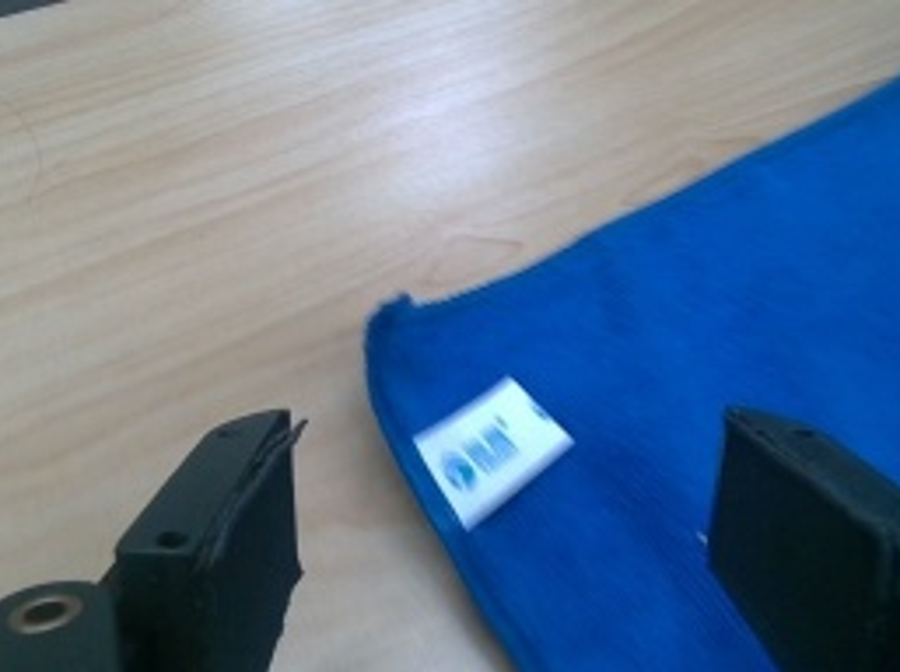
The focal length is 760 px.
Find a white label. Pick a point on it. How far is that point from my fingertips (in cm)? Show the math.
Where the fingertips would meet: pixel (489, 470), depth ≈ 11.4 cm
White label: pixel (499, 442), depth ≈ 17.6 cm
Ahead = object depth - fingertip depth = 17.6 - 11.4 = 6.2 cm
Right of the fingertips ≈ 0.7 cm
Down from the fingertips ≈ -0.2 cm
Distance = √(ahead² + right² + down²) = √(6.2² + 0.7² + (-0.2)²) = 6.2 cm
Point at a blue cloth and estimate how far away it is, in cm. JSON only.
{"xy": [894, 288], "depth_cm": 21.0}
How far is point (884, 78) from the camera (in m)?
0.272
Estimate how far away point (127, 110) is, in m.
0.243
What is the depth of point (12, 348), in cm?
18.8
